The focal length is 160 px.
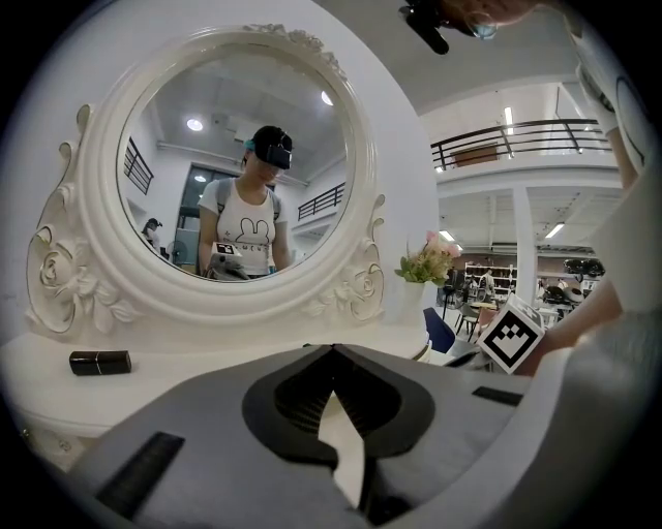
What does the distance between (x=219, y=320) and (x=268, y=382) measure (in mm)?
159

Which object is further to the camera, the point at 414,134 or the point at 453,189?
the point at 453,189

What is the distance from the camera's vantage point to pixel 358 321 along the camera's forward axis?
334 millimetres

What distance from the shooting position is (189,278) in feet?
0.501

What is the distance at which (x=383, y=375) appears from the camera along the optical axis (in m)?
0.064

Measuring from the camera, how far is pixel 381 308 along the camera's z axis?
1.272 feet

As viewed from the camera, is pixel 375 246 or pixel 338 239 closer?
pixel 338 239

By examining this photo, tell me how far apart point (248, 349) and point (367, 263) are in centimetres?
28.6

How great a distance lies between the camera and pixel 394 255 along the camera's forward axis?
0.431m

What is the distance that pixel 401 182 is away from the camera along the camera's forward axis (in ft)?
1.591

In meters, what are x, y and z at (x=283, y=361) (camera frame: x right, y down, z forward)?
(-0.028, 0.056, 0.080)

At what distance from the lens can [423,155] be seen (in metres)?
0.717

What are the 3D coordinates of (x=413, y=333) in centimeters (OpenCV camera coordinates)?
(18.5, 15.8, 31.5)

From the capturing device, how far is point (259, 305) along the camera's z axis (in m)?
0.197

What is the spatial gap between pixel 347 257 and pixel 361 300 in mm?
97

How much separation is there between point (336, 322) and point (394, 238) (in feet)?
0.957
